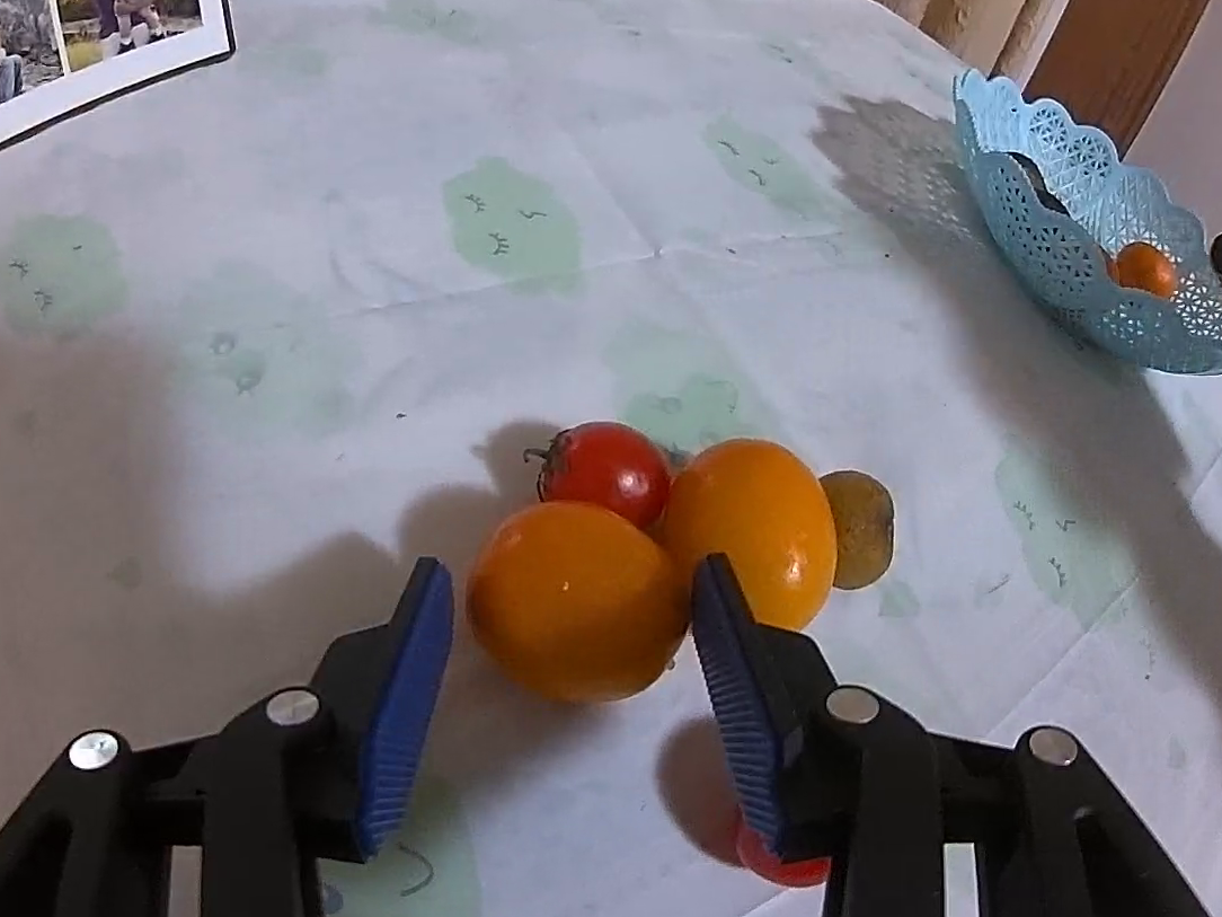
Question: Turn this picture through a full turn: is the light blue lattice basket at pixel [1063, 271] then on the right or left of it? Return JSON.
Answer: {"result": "right"}

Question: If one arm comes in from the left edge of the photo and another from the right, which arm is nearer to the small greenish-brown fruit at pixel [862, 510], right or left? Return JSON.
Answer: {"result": "right"}

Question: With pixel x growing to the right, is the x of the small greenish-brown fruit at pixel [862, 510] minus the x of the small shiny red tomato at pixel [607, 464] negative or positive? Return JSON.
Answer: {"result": "positive"}

